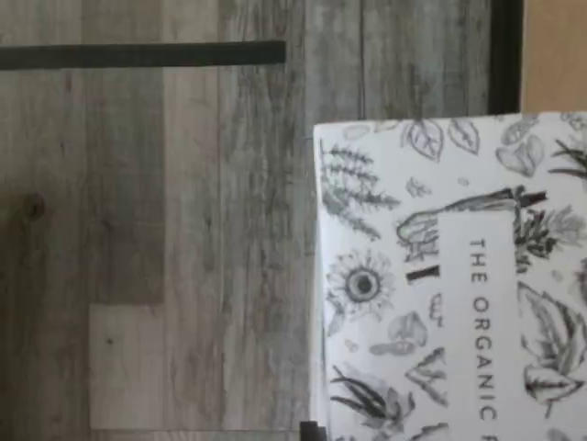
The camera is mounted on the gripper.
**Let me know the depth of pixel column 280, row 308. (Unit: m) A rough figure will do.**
approximately 0.47 metres

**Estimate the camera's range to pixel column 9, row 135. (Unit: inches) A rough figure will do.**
approximately 18 inches

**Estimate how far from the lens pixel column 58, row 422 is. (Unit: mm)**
approximately 473 millimetres

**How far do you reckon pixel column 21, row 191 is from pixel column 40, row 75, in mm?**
approximately 97 millimetres

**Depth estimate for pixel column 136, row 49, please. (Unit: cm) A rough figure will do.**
approximately 46 centimetres

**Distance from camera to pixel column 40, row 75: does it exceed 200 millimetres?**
yes

